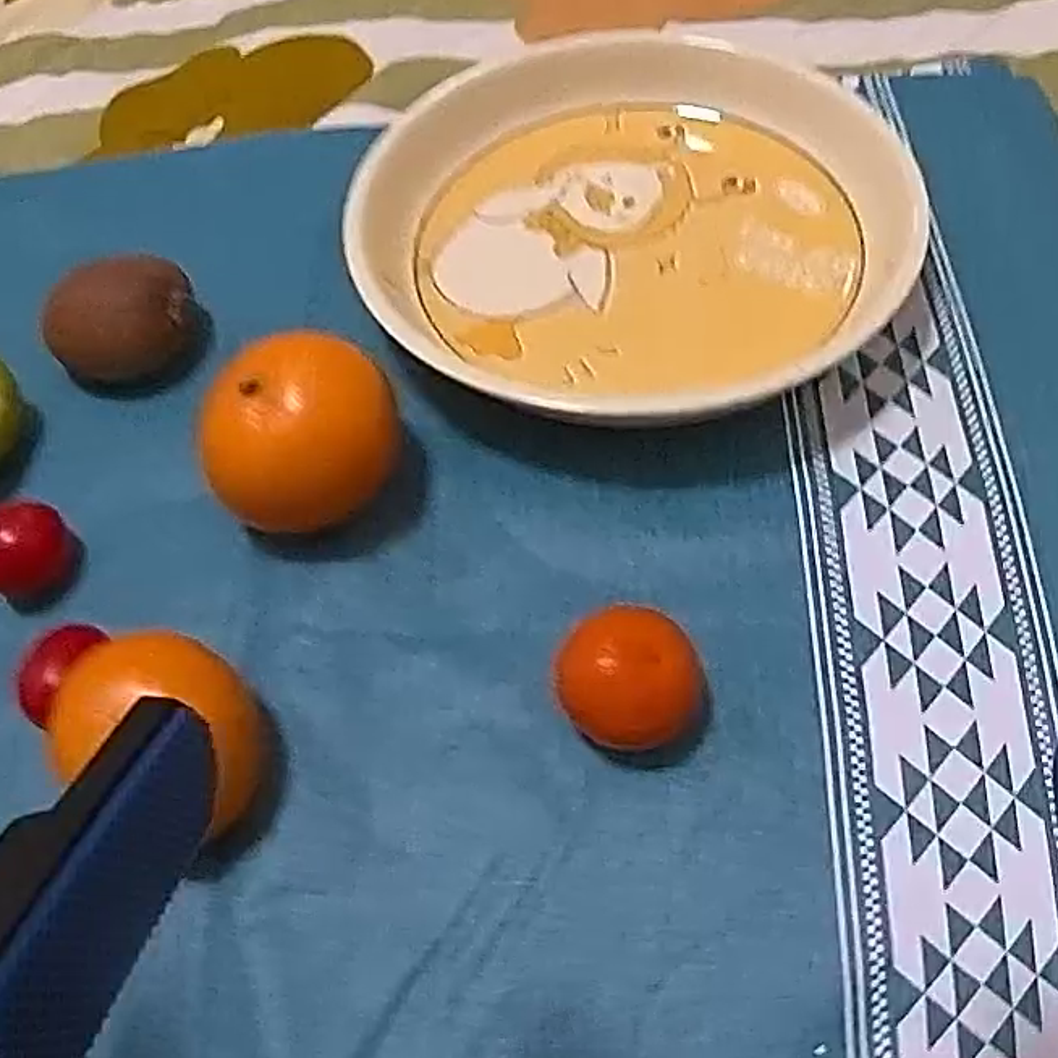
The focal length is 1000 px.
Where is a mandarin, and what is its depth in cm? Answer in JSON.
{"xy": [628, 673], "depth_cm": 23.6}
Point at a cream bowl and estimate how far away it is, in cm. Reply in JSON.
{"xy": [887, 183], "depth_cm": 34.3}
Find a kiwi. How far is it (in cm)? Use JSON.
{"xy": [120, 316], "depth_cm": 31.3}
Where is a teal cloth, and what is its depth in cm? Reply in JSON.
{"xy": [499, 879], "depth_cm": 23.2}
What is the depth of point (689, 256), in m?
0.35
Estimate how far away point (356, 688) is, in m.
0.26
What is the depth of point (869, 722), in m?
0.25
